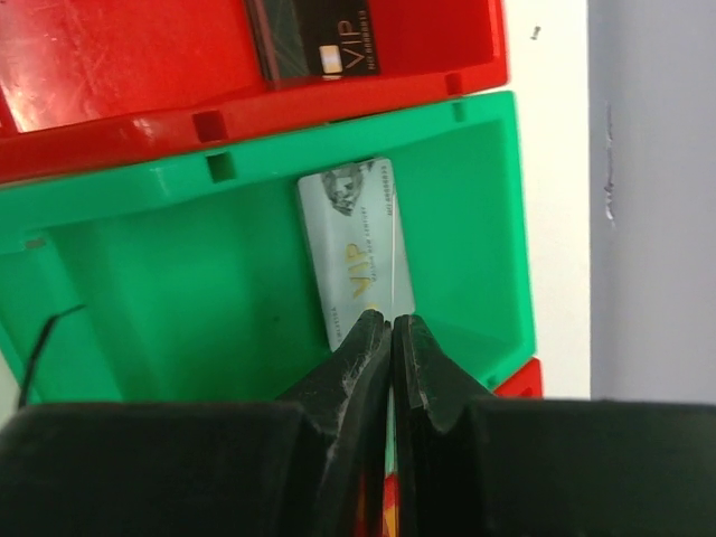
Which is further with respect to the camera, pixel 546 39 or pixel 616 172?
pixel 616 172

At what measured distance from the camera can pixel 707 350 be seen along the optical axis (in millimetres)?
368

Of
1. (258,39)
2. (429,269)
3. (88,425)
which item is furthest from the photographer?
(429,269)

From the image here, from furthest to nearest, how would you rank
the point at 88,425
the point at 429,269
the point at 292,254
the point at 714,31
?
the point at 714,31
the point at 429,269
the point at 292,254
the point at 88,425

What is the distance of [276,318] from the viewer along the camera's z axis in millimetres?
221

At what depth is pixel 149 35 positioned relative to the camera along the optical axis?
0.18 m

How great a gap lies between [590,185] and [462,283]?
0.22 meters

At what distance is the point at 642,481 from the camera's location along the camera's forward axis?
29 mm

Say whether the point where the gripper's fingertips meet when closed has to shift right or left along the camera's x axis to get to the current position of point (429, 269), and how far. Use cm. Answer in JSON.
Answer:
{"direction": "right", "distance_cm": 2.6}

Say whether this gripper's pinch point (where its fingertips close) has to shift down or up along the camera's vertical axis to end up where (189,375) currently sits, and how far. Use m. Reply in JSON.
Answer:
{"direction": "down", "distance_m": 0.026}

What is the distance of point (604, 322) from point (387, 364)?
1.258 ft

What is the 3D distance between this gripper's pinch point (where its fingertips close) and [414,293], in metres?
0.11

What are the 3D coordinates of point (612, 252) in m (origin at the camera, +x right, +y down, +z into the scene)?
(0.227, -0.014, 0.411)

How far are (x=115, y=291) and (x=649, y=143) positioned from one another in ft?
1.27

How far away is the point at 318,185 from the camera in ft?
0.71

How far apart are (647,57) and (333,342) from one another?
0.33 metres

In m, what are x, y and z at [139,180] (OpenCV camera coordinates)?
(-0.049, -0.020, 0.113)

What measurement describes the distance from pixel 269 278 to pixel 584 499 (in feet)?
0.64

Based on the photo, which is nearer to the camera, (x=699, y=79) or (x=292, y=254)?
(x=292, y=254)

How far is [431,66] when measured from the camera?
0.659ft

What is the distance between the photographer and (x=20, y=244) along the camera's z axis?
0.12m

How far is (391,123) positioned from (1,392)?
0.15 m

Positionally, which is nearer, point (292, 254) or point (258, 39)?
point (258, 39)

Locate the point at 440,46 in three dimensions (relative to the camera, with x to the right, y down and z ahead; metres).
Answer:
(0.034, -0.091, 0.194)

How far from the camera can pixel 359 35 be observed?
215 millimetres

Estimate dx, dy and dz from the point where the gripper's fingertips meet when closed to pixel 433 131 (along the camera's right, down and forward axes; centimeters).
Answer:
(1.5, -6.4, 1.2)

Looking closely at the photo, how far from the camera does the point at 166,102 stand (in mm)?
183
